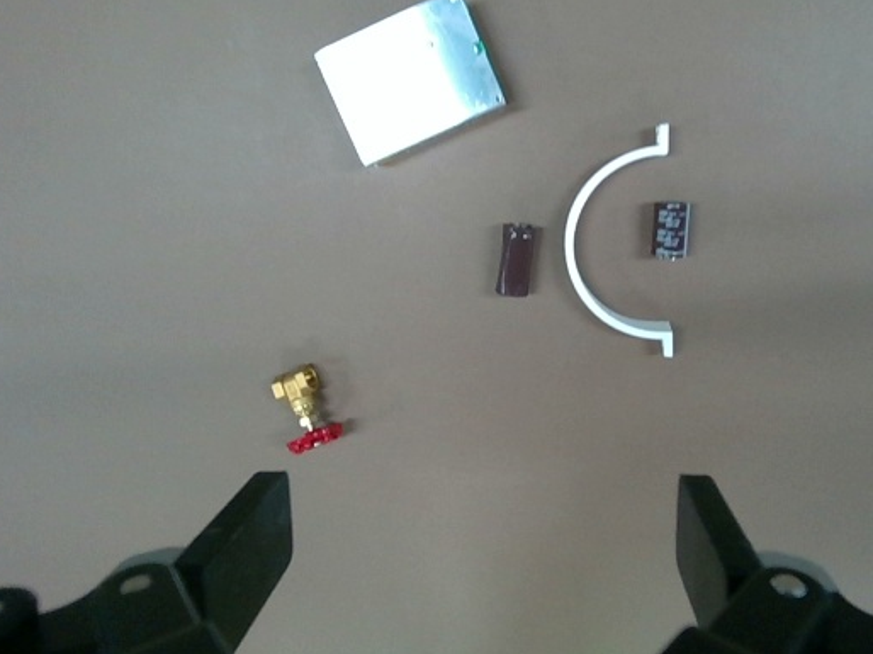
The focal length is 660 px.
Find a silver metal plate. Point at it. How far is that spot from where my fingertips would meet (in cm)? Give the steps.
Where the fingertips would meet: at (483, 511), depth ≈ 16.4 cm
Silver metal plate: at (408, 77), depth ≈ 53.7 cm
Forward = object depth - fingertip depth = 53.7 - 16.4 = 37.3 cm
Right of the fingertips ≈ -8.5 cm
Down from the fingertips ≈ -21.3 cm
Straight-line distance = √(forward² + right² + down²) = √(37.3² + (-8.5)² + (-21.3)²) = 43.8 cm
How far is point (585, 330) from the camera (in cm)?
60.0
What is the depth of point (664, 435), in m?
0.612
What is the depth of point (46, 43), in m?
0.584
